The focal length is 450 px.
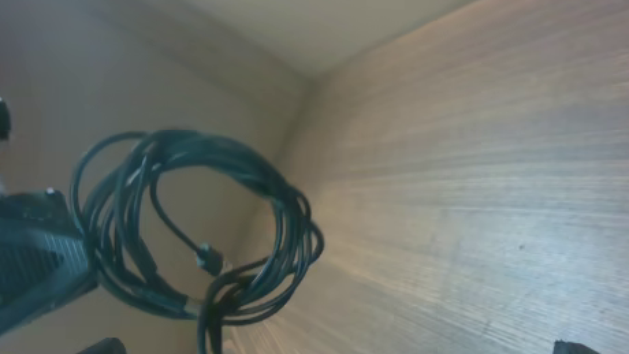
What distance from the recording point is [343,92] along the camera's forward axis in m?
0.83

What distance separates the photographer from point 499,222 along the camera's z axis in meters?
0.37

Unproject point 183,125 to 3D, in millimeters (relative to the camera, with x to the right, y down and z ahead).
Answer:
(-268, -107, 948)

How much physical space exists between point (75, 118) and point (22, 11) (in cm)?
20.3

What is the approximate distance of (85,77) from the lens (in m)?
0.88

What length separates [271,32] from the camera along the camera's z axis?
0.90 metres

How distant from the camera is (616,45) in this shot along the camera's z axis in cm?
34.3

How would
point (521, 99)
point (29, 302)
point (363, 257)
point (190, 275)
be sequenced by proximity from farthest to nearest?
point (190, 275)
point (363, 257)
point (521, 99)
point (29, 302)

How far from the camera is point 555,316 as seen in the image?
29.1cm

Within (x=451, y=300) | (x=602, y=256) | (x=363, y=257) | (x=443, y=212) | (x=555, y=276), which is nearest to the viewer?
(x=602, y=256)

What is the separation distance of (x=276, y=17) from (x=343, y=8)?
0.17 metres

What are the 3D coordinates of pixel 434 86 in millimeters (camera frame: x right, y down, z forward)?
(153, -114, 561)

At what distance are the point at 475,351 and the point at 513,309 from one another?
0.05 meters

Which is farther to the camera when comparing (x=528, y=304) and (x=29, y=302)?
(x=528, y=304)

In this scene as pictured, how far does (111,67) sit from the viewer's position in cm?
89.7

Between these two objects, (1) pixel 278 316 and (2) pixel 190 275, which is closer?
(1) pixel 278 316

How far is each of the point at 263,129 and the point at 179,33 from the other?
25.7 centimetres

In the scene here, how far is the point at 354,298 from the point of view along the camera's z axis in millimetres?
516

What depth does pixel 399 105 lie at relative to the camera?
61.7cm

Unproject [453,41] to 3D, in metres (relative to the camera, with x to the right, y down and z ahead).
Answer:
(0.179, -0.173, 0.564)

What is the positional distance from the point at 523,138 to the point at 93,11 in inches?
32.82

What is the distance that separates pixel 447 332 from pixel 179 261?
27.74 inches

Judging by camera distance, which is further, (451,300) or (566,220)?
(451,300)
